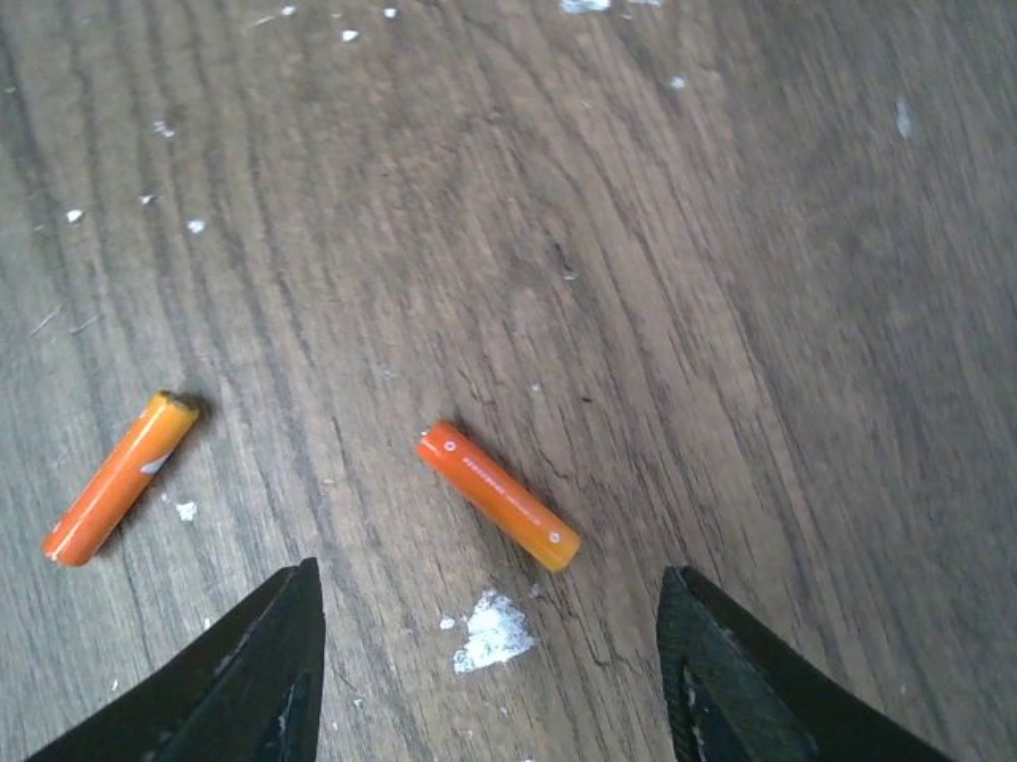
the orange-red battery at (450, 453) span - 0.042 m
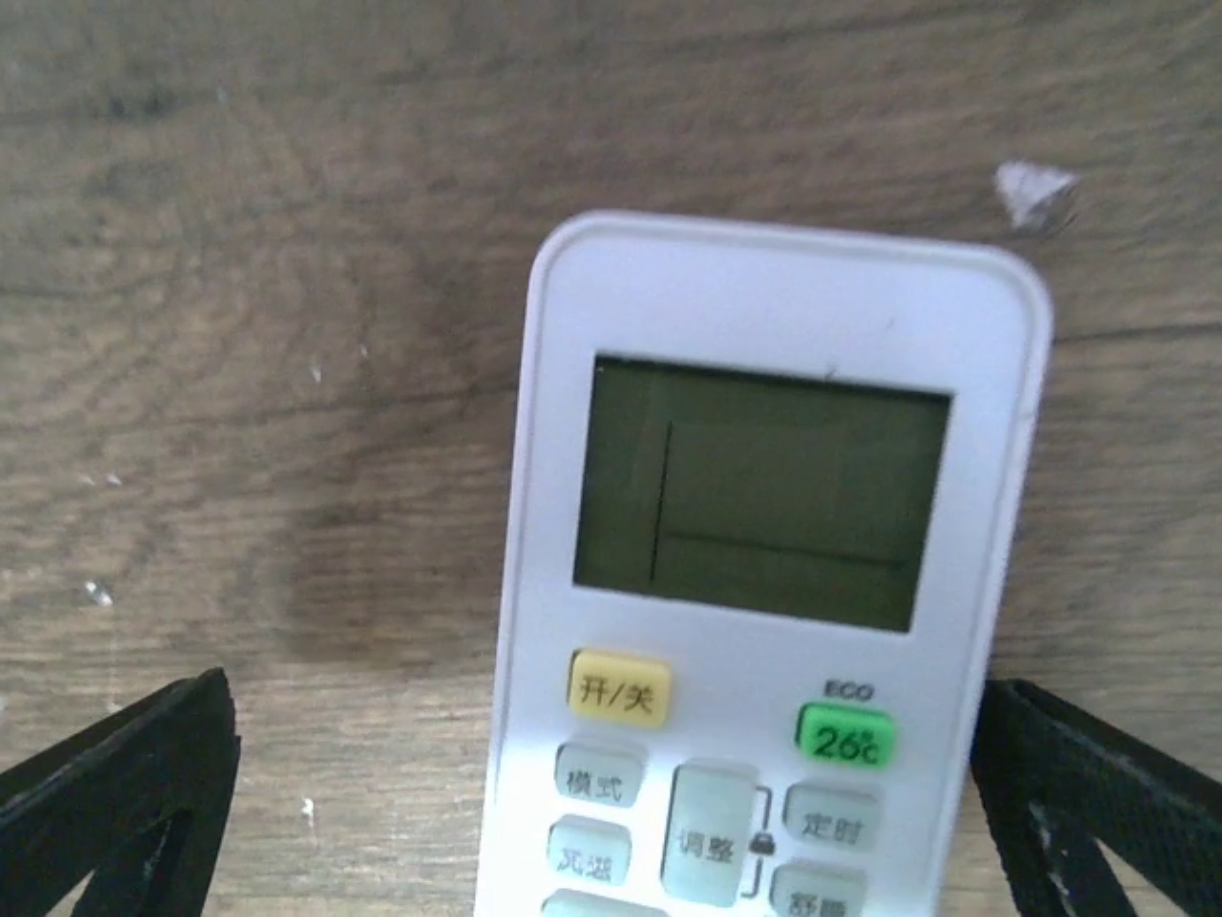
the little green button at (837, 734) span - 0.010 m
